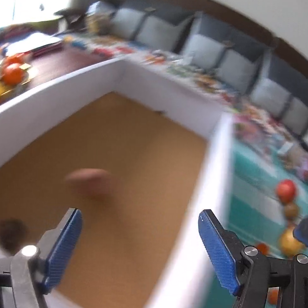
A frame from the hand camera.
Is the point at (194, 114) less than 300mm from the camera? No
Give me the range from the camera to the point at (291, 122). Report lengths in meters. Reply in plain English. In camera coordinates, the point at (291, 122) has a depth of 1.22m.
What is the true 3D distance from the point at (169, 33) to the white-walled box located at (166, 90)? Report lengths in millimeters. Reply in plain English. As the crow flies, the point at (169, 33) to the white-walled box located at (166, 90) is 1062mm.
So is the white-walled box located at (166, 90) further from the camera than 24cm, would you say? Yes
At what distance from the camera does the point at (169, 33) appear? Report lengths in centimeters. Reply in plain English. From the lens, the point at (169, 33) is about 123cm away.
